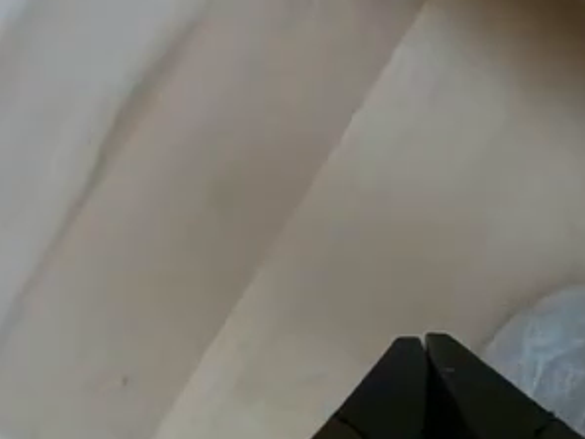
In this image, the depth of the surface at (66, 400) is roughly 166 millimetres.
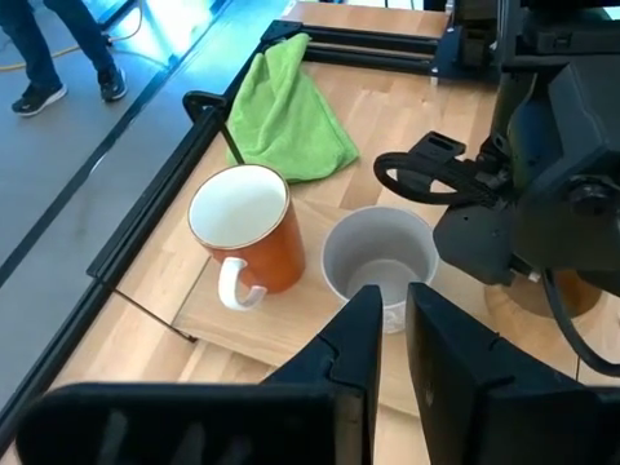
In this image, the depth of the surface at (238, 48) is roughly 2392 millimetres.
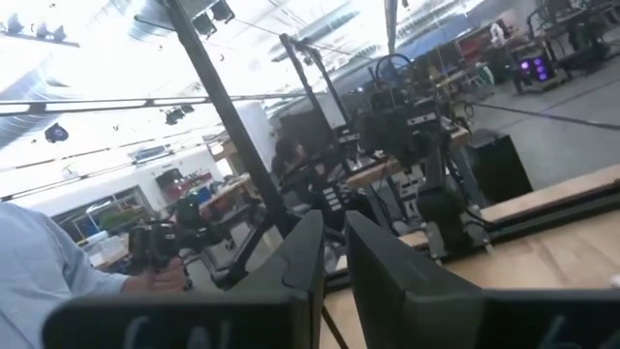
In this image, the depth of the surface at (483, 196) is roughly 2573 millimetres.
